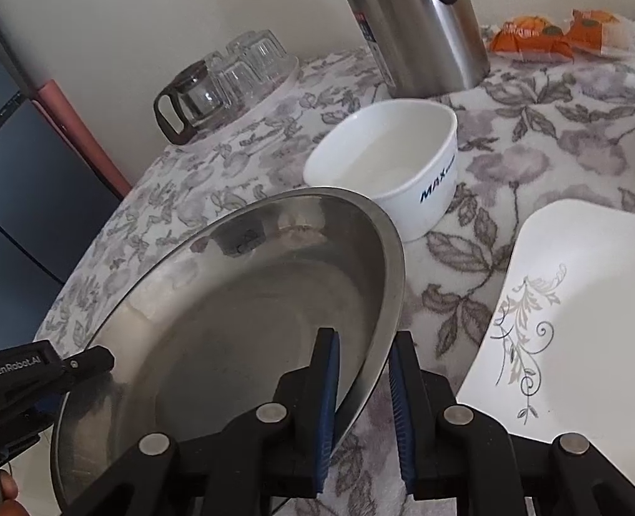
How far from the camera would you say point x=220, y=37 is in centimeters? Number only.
70.8
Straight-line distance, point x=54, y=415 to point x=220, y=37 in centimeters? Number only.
77.2
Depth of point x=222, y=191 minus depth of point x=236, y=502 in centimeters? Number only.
38.9
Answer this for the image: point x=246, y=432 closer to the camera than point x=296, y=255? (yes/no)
yes
